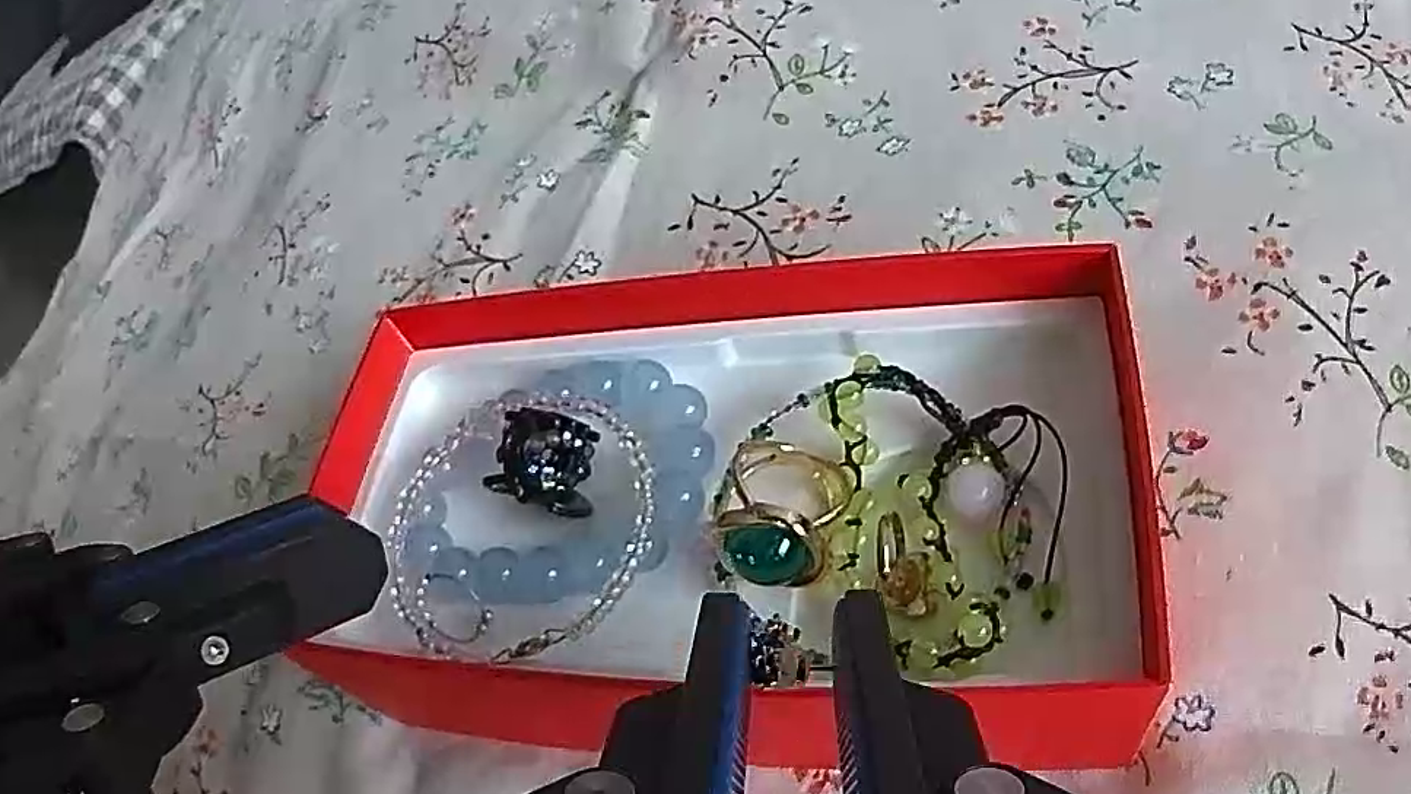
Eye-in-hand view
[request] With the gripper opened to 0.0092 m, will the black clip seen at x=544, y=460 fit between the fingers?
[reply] no
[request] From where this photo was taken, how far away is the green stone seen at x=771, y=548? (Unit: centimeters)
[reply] around 16.2 cm
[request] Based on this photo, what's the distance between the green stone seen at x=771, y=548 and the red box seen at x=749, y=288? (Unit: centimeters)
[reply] around 6.1 cm
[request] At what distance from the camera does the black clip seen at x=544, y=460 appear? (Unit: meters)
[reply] around 0.184 m
